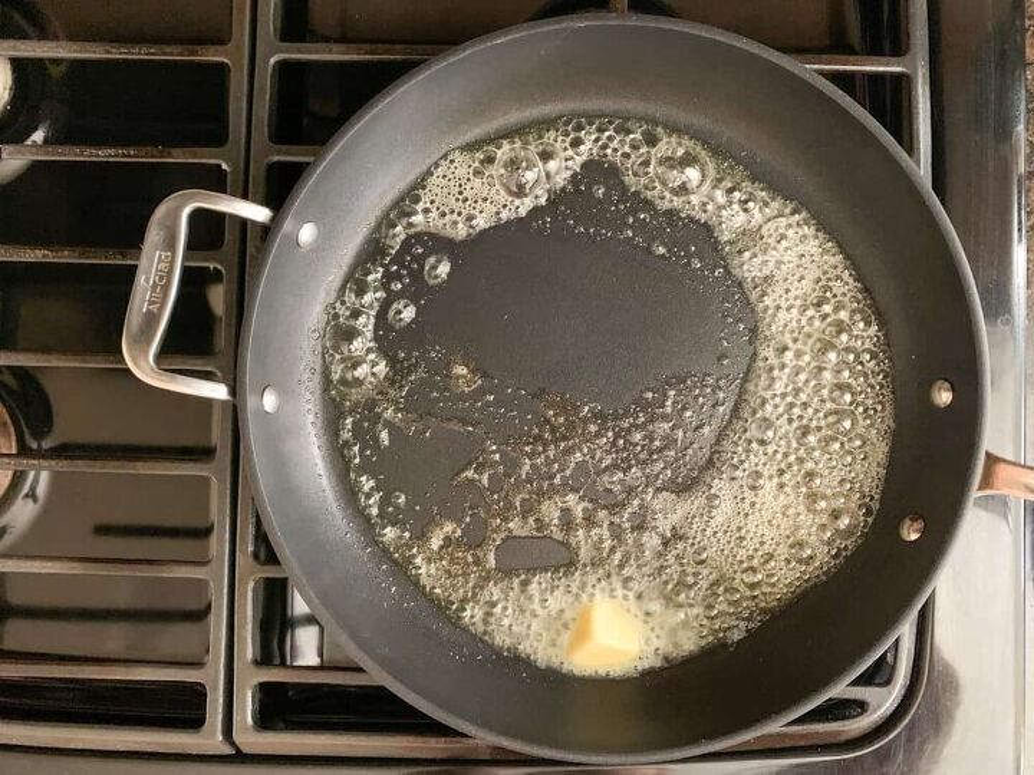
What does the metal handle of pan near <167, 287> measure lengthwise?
8.1 cm.
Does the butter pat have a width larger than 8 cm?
No.
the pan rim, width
31.6 cm.
